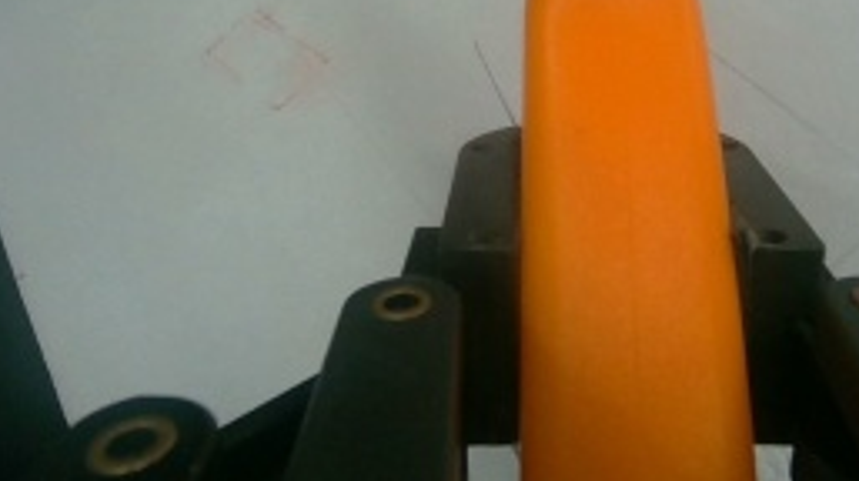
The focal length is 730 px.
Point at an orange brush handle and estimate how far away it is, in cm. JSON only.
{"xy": [636, 409], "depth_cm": 6.9}
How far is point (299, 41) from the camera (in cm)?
24.5
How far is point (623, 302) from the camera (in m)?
0.073
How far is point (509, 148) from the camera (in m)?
0.103
